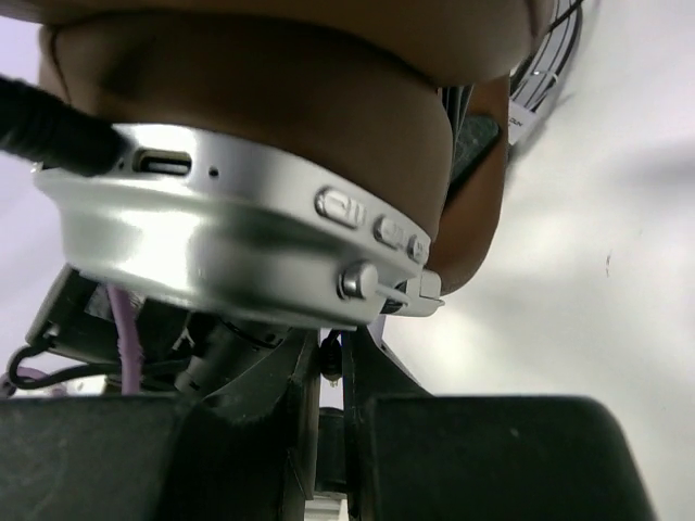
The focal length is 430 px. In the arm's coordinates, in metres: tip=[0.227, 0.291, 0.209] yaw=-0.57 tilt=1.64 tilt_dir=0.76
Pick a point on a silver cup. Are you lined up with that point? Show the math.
Silver cup: at (217, 239)
Spot straight below the gripper: right of the image
Gap right in the image ≈ 0.055 m, after correcting for the viewing angle (in raw pixels, the point is left of the landing spot)
Gap up in the image ≈ -0.045 m
Image right, in the arm's axes = (cos(yaw), sin(yaw)) = (cos(-0.57), sin(-0.57)) = (0.842, -0.540)
Image up, in the arm's axes = (-sin(yaw), cos(yaw)) = (0.540, 0.842)
Move = gap right · image right + gap up · image up = 0.055 · (0.842, -0.540) + (-0.045) · (0.540, 0.842) = (0.022, -0.068) m
New position = tip + move = (0.227, 0.291) + (0.022, -0.068) = (0.249, 0.223) m
Length of the move = √(0.022² + (-0.068)²) = 0.071 m
Lined up (within 0.02 m)? 0.071 ≥ 0.02, so no
